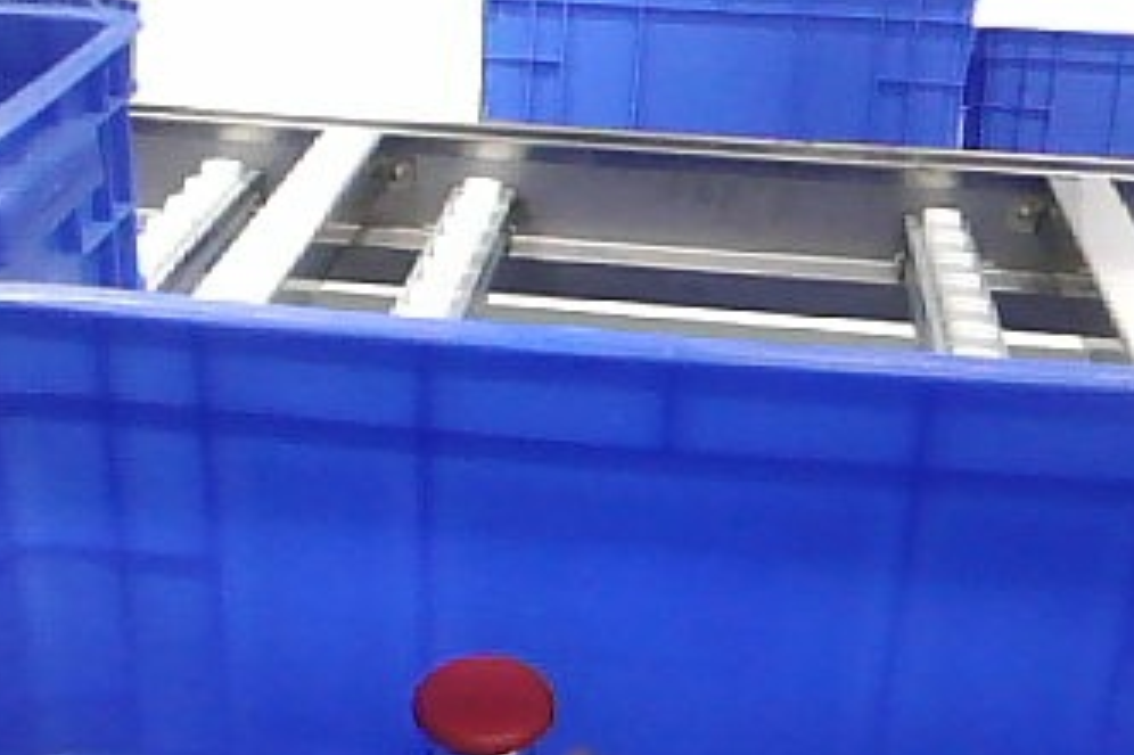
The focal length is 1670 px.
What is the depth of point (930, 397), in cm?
44.1
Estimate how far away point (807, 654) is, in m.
0.482
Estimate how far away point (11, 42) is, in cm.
74.2
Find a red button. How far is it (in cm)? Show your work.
Position in the image: (483, 705)
Opposite edges: (415, 707), (555, 707)
Size in pixels = 555 - 415 = 140 px
True size: about 3.7 cm
Depth = focal length * true size / size in pixels = 1670 * 3.7 / 140 = 44.1 cm
